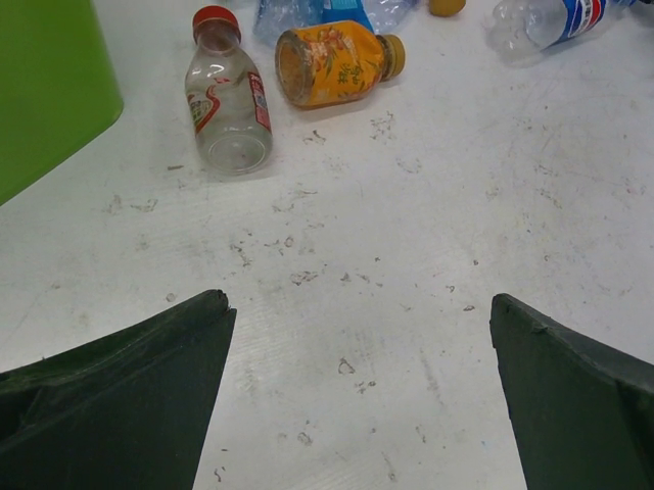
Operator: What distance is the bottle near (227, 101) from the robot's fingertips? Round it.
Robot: 0.25 meters
